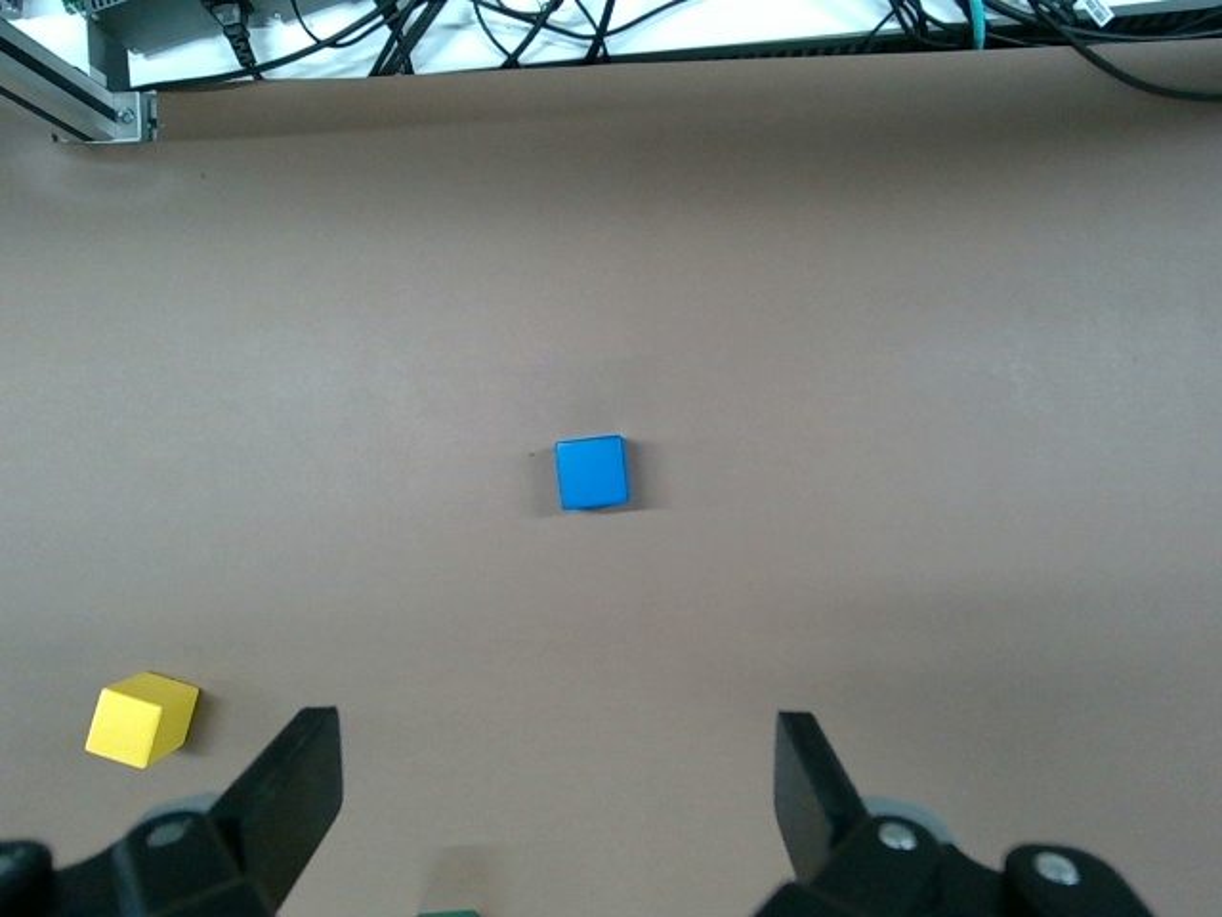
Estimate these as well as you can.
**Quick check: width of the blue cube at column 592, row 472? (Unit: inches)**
About 2.0 in.

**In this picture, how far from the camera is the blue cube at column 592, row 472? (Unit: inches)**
About 21.1 in.

